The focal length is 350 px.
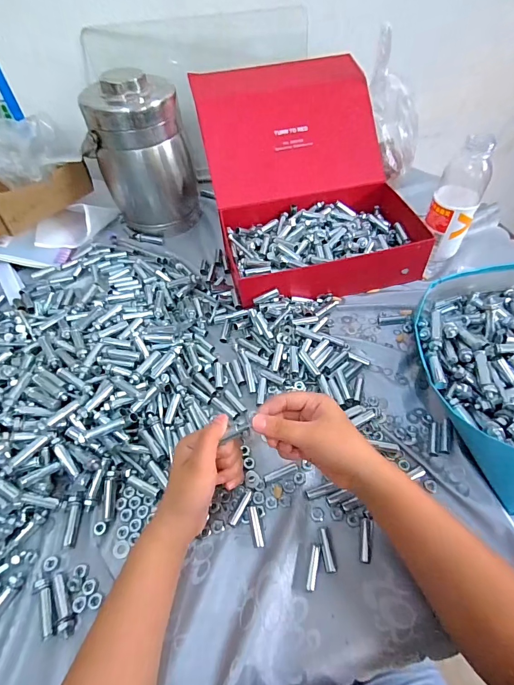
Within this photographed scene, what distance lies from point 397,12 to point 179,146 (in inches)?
24.75

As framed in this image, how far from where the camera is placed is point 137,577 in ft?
0.941

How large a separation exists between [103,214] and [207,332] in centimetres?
35.3

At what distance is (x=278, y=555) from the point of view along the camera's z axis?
34.5 centimetres

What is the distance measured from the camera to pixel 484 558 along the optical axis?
11.08 inches

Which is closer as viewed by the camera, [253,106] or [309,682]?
[309,682]

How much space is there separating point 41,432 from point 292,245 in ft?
1.351

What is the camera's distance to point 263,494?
38.4cm

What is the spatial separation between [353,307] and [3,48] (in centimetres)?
73.5

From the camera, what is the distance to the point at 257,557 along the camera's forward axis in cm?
35.0

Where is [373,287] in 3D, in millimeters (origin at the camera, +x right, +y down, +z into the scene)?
(187, -87, 563)

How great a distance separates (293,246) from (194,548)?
0.420 m

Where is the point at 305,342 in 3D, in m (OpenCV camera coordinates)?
(0.068, 0.001, 0.486)

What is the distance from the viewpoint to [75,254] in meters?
0.653

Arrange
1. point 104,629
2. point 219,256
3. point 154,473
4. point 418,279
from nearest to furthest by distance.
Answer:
point 104,629, point 154,473, point 418,279, point 219,256

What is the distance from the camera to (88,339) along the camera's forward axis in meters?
0.485

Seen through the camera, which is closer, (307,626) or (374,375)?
(307,626)

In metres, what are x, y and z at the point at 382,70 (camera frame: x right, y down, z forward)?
(0.216, -0.467, 0.615)

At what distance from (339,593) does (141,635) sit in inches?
6.96

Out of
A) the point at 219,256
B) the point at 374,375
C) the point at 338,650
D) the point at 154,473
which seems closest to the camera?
the point at 338,650

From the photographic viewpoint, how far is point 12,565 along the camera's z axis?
0.352 m

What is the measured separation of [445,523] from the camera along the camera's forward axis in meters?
0.294

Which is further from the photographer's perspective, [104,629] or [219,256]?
[219,256]
